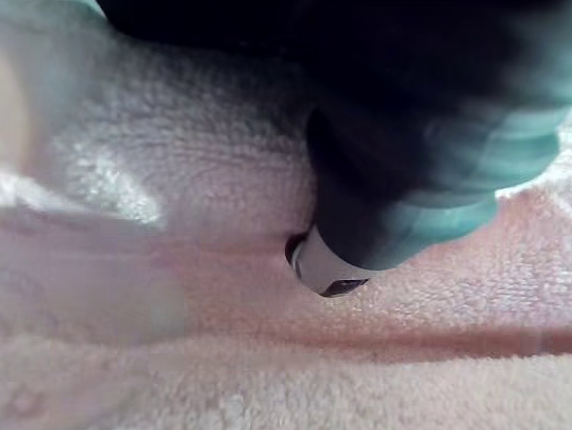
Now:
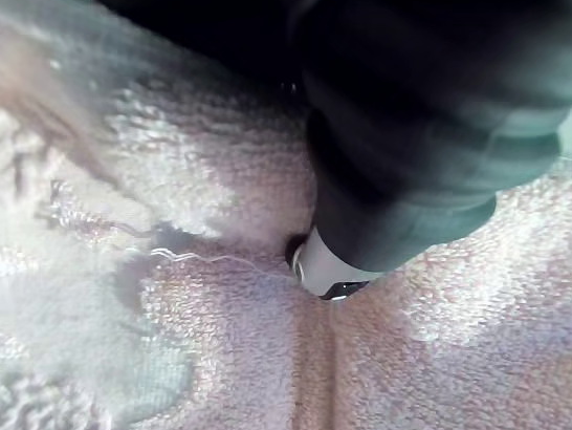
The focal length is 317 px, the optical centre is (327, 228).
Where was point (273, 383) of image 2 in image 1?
out of view
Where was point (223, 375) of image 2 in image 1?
out of view
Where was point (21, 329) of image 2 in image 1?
out of view
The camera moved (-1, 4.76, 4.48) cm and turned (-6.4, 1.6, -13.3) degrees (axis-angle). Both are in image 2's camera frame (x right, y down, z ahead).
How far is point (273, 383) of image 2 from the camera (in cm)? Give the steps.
Same point in image 1: out of view, so can't triangulate
Depth ~ 12.6 cm
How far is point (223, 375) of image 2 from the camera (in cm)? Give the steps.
Same point in image 1: out of view, so can't triangulate
Depth ~ 12.5 cm
